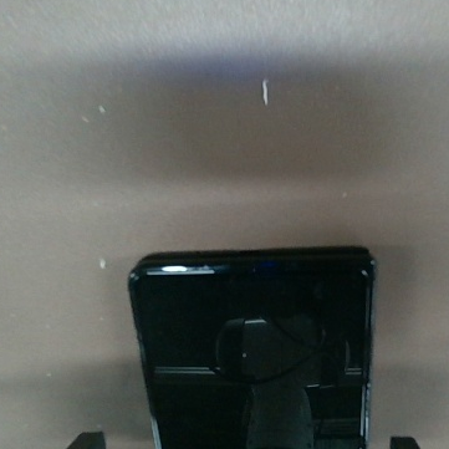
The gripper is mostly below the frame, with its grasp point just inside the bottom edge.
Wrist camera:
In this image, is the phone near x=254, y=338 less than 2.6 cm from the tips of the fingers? No
